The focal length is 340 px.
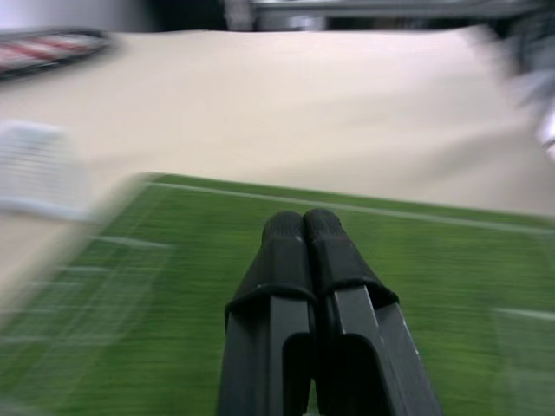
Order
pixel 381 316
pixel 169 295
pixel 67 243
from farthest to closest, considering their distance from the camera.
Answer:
pixel 67 243
pixel 169 295
pixel 381 316

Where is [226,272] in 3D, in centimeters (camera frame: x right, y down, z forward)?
(-2.2, 2.7, 14.6)

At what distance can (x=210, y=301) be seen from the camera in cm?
13.4

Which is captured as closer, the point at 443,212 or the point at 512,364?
the point at 512,364

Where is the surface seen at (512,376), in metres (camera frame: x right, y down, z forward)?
(0.073, 0.052, 0.104)

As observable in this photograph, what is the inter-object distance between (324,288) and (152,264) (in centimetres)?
10.8

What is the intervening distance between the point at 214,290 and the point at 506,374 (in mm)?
104

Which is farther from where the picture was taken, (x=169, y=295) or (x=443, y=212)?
(x=443, y=212)

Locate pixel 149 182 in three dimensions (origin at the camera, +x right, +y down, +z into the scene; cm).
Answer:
(-7.8, -1.6, 20.7)

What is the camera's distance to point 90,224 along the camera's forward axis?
0.18m

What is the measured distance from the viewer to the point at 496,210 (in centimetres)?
17.0

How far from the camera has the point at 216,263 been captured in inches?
5.93

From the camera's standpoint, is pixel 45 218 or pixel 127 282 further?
pixel 45 218

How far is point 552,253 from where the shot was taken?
14.4 cm

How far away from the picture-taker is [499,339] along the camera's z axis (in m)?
0.11

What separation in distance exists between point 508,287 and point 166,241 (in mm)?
148

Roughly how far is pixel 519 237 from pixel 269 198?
0.12 m

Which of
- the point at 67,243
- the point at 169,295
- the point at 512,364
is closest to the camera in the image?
the point at 512,364

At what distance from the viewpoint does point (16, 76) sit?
40.9cm

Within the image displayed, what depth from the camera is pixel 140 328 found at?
0.412 ft

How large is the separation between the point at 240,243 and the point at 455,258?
3.73 inches

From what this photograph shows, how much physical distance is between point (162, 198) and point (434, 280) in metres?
0.14

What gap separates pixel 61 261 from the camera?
159 millimetres
